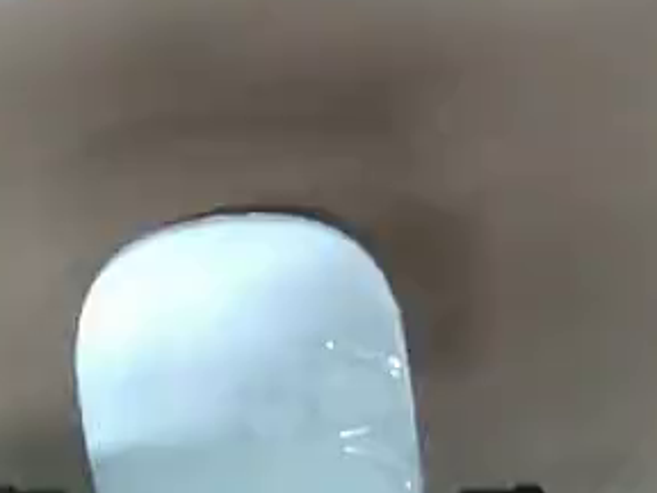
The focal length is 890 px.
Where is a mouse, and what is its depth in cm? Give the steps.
Position in the image: (245, 402)
Opposite edges: (94, 485), (416, 435)
Size in the image = sqrt((416 - 94)**2 + (485 - 435)**2) = 326 px
Real size ~ 5.9 cm
Depth = focal length * real size / size in the image = 890 * 5.9 / 326 = 16.1 cm
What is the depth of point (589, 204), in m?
0.158
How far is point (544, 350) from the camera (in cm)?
16.8
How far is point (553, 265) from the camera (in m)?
0.162
